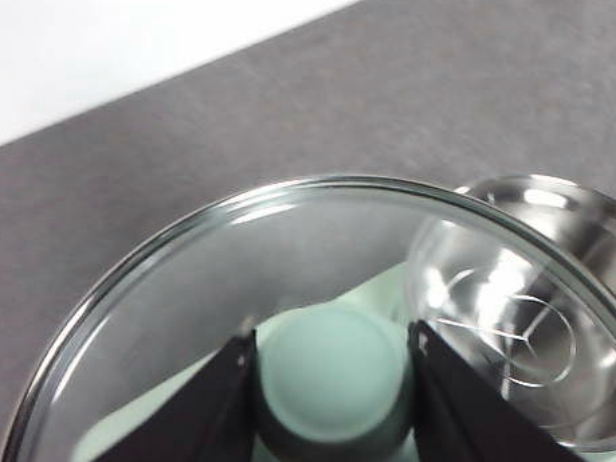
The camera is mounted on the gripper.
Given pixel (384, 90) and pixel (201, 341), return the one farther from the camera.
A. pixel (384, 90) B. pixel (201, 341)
A
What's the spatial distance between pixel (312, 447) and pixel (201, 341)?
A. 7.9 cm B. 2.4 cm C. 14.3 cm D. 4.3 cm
A
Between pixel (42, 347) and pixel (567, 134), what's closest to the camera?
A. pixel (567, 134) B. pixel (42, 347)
B
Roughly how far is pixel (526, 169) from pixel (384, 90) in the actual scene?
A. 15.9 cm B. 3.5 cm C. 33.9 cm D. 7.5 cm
A
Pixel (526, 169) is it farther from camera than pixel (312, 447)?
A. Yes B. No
A
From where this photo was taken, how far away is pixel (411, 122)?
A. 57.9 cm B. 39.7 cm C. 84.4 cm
A
